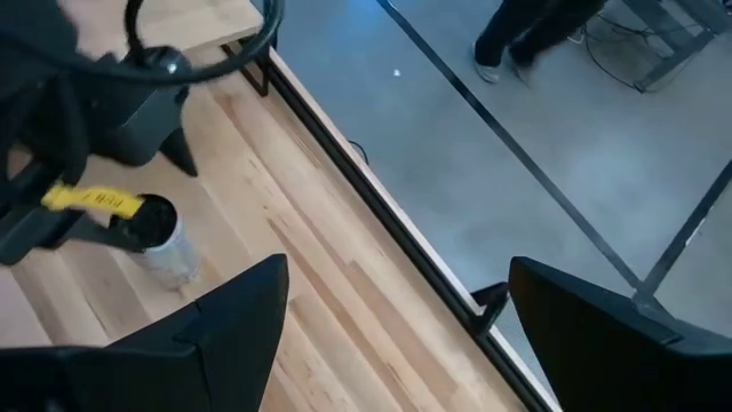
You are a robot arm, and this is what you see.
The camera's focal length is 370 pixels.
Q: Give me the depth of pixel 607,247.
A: The camera is separated from pixel 607,247 by 183.3cm.
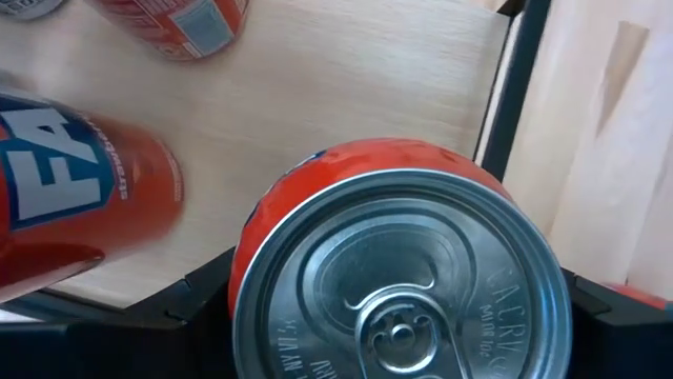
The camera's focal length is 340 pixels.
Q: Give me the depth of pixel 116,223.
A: The camera is separated from pixel 116,223 by 11.5cm.
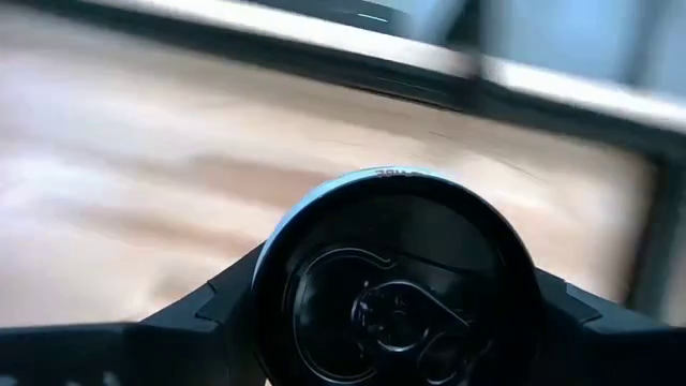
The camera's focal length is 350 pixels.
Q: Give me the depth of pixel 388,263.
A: The camera is separated from pixel 388,263 by 7.5cm.
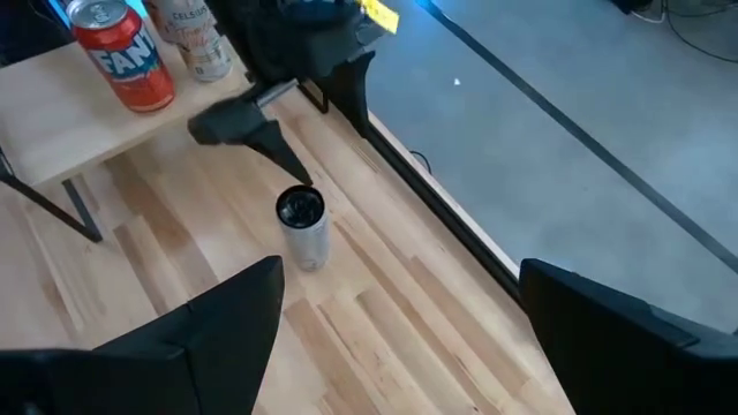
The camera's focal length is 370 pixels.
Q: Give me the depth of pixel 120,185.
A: The camera is separated from pixel 120,185 by 57.6cm.
